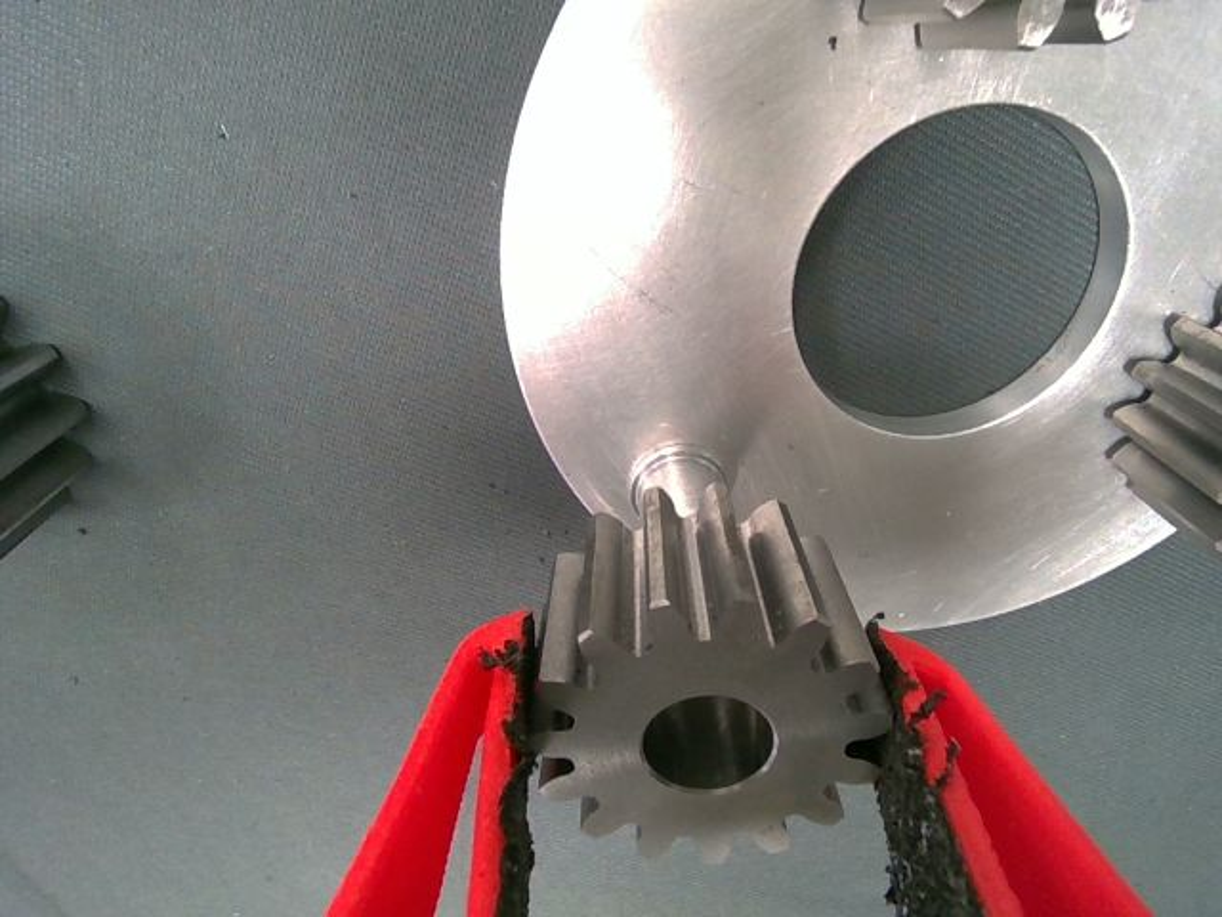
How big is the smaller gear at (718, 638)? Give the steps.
Real span ≈ 4.3 cm
Edges: (702, 850), (729, 505)
Span in pixels = sqrt((729 - 702)^2 + (850 - 505)^2) = 346 px
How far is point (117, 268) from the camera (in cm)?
11.6
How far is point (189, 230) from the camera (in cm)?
11.3
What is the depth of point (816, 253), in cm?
11.8
